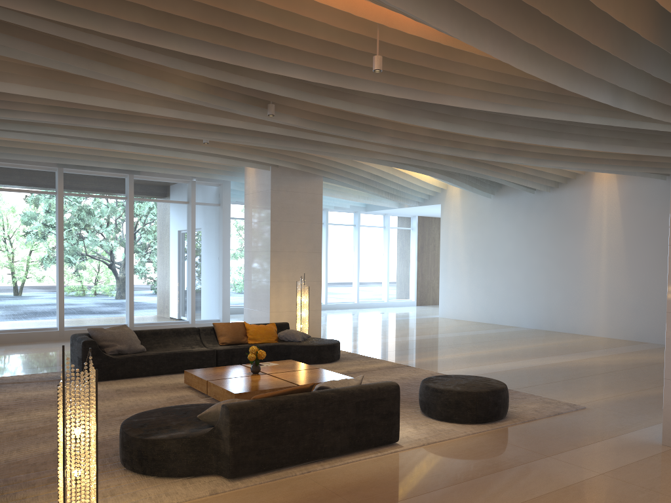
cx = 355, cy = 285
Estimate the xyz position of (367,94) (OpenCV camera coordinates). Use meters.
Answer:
(0.15, -2.29, 7.00)

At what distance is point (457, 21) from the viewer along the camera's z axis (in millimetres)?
4685

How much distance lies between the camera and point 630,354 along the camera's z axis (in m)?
11.0

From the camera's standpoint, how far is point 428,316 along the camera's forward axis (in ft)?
60.5

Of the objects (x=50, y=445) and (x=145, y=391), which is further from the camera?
(x=145, y=391)

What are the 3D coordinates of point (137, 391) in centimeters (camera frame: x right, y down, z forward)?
(-273, 134, 728)

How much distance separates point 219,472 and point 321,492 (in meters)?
0.82

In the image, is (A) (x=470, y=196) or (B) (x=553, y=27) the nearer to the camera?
(B) (x=553, y=27)

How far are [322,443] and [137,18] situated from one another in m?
3.77

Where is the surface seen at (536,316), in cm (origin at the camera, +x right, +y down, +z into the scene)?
(471, 82, 1510)

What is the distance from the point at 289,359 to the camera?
9379 millimetres

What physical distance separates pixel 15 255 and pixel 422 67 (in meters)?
9.31

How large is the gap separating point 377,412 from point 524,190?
422 inches

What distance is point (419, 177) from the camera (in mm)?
15533

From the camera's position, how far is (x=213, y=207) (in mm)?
13883

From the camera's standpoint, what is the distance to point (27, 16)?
459 centimetres

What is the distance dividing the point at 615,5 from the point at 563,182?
9.68 metres

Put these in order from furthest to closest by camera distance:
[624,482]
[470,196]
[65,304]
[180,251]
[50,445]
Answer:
[470,196] > [180,251] > [65,304] > [50,445] > [624,482]

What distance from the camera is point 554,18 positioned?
4.72 meters

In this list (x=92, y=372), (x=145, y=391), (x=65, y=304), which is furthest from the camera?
(x=65, y=304)

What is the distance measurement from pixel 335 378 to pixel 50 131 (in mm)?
5599

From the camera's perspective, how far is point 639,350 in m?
11.6
